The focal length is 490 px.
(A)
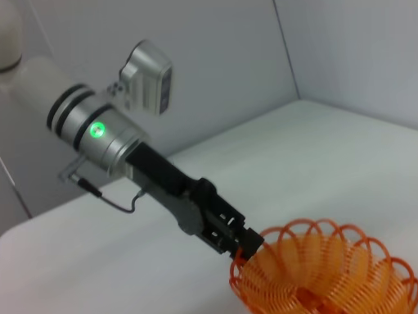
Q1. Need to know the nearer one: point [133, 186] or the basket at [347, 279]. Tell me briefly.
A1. That would be the basket at [347, 279].

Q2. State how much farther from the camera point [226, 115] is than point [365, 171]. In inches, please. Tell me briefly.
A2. My estimate is 12.5 inches.

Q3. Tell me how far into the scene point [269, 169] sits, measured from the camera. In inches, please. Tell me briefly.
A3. Roughly 28.3 inches.

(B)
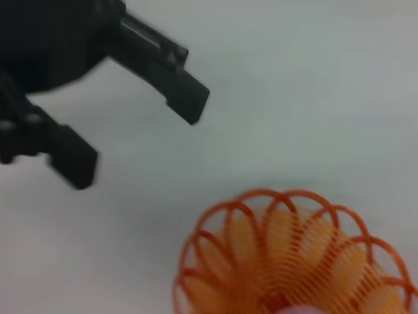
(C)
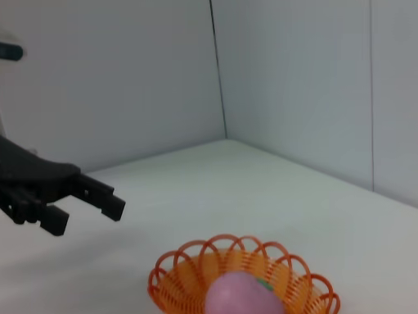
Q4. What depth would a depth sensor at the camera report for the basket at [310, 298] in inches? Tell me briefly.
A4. Around 16.2 inches.

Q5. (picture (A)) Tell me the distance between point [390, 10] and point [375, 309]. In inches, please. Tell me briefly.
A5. 16.3 inches or so.

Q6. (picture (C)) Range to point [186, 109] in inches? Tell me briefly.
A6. Approximately 37.2 inches.

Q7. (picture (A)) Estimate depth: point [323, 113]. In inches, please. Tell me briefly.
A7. The camera is 33.5 inches from point [323, 113].

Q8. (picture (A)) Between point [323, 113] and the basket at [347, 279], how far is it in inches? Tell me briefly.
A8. I'd say 18.1 inches.

